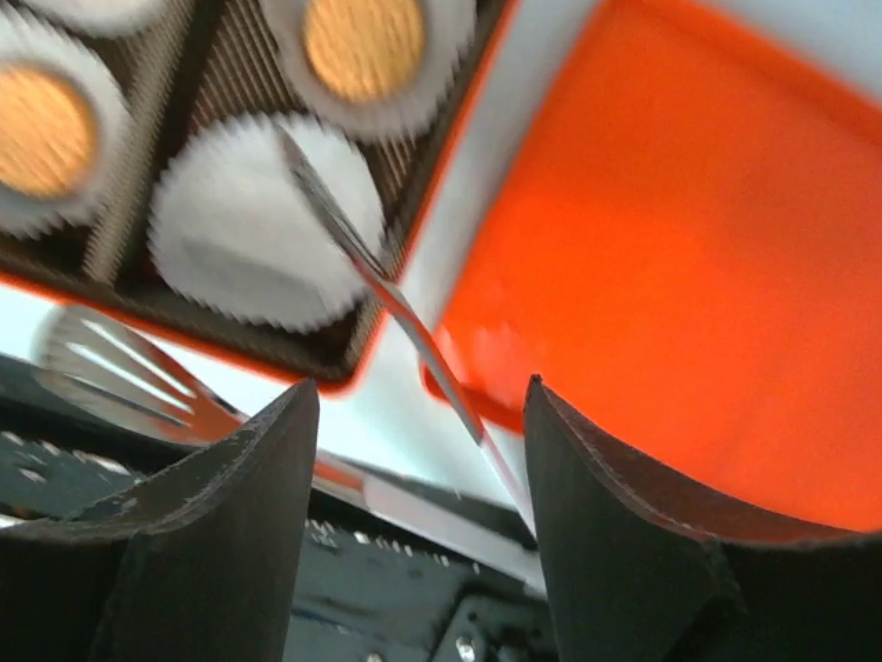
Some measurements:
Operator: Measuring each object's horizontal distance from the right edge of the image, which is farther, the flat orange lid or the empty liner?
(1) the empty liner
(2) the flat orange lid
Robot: 1
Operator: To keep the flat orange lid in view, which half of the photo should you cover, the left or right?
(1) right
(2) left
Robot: 2
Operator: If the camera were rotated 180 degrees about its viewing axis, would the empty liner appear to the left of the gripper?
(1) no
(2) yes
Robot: 1
